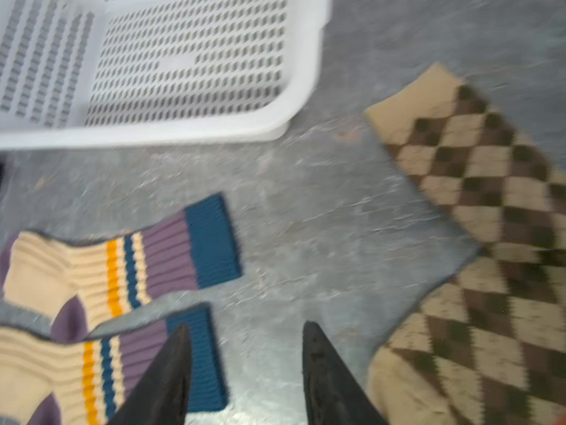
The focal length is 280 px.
The separation between the fingertips and the tan sock at pixel column 81, row 285 measures 271 mm.
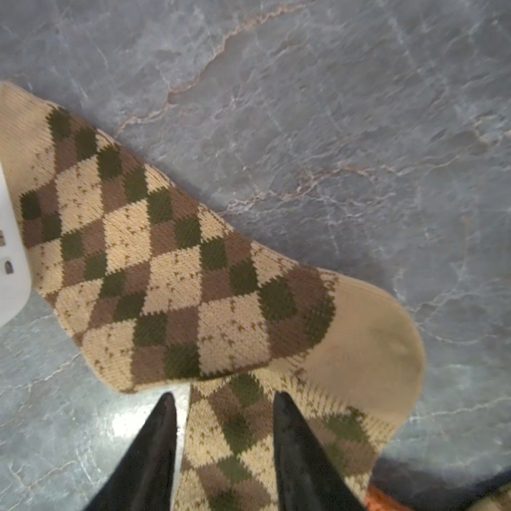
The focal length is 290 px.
The separation between the fingertips and the tan argyle sock at pixel column 176, row 300 measures 46 mm.
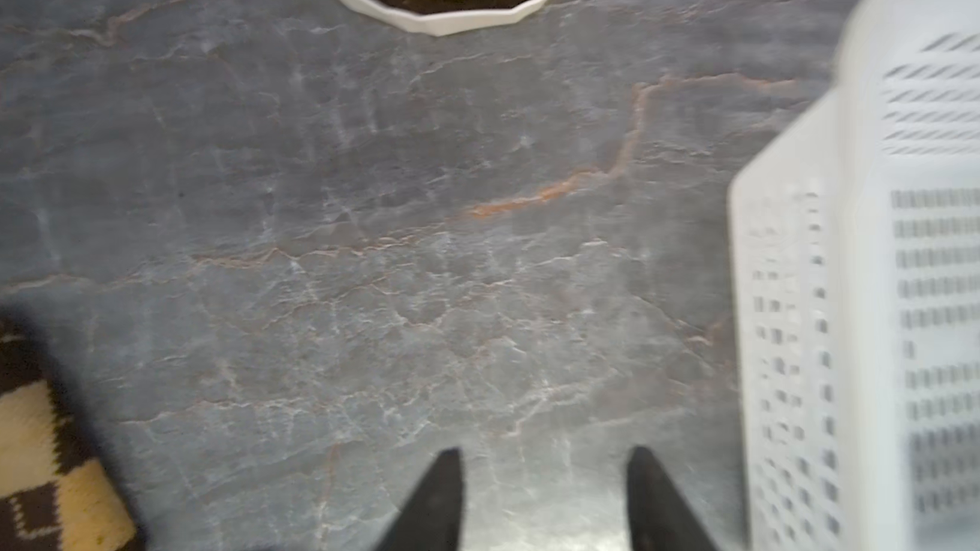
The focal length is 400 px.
The separation between the fingertips and the basket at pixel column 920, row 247 measures 255 mm.
